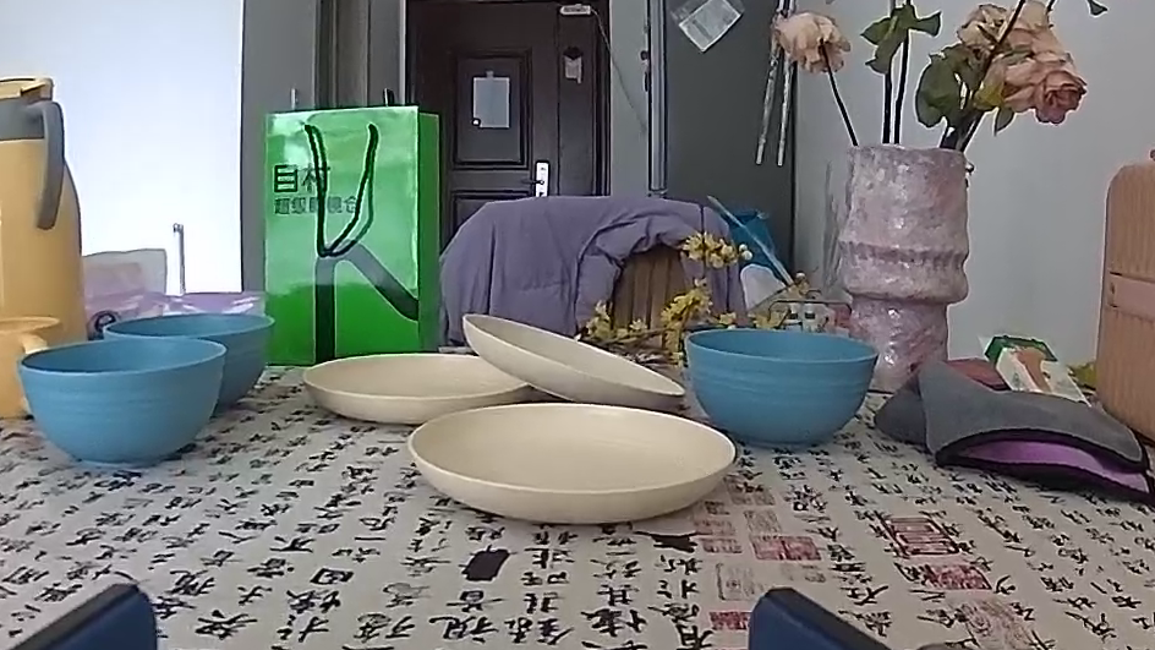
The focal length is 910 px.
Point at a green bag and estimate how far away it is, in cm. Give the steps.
Location: (348, 178)
Edge pixels: (264, 235), (438, 235)
Size in the image = 438 - 264 = 174 px
True size: about 18.1 cm
Distance = focal length * true size / size in the image = 910 * 18.1 / 174 = 94.7 cm
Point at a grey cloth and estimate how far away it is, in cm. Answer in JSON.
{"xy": [538, 261], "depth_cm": 153.4}
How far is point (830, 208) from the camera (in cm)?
256.9
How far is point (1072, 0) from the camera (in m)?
0.94
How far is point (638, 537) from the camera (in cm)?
45.7
